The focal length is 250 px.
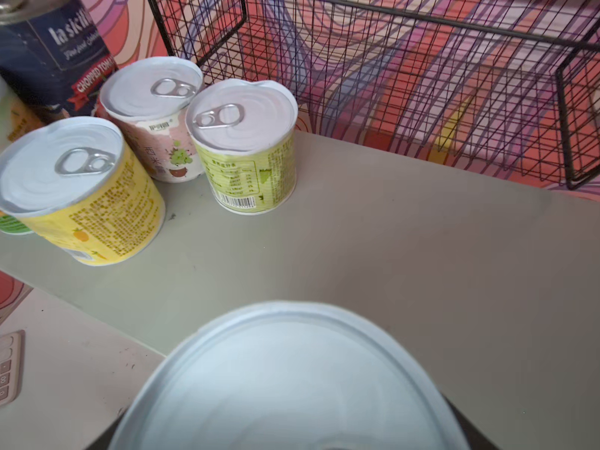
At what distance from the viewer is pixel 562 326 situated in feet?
0.532

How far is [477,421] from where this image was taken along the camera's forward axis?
5.37 inches

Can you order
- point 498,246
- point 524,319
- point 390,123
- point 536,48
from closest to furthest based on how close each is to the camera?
point 524,319 → point 498,246 → point 536,48 → point 390,123

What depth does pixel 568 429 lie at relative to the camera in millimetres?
136

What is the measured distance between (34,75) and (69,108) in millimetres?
25

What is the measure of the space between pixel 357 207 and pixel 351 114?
284 mm

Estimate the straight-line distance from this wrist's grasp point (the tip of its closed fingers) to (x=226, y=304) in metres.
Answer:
0.079

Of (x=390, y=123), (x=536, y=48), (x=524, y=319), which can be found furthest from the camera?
(x=390, y=123)

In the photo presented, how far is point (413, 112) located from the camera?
15.57 inches

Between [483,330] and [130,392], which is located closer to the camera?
[483,330]

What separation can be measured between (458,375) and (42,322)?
0.711m

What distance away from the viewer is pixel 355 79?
390 millimetres

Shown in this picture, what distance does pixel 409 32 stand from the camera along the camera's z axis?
1.069 feet

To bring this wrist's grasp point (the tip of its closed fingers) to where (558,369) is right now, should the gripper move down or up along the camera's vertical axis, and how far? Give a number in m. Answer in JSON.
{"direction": "down", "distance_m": 0.025}

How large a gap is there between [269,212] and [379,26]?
292mm

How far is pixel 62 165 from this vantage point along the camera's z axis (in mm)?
142

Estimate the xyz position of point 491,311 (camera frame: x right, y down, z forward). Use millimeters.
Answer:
(119, 50, 166)

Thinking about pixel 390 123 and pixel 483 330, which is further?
pixel 390 123

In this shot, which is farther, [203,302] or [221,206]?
[221,206]

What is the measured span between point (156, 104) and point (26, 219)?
10.1 centimetres

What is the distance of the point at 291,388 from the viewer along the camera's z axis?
0.204ft

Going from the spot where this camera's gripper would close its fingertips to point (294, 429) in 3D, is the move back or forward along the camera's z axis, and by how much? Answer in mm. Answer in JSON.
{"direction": "back", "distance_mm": 36}

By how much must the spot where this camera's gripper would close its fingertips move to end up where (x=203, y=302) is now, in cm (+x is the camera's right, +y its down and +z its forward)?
(-5.6, -0.2, 6.8)

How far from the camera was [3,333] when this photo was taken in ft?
1.543

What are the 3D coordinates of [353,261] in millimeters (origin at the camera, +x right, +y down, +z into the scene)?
(36, 24, 180)

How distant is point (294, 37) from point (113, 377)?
622mm

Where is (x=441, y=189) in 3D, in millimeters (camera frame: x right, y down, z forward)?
(115, -27, 215)
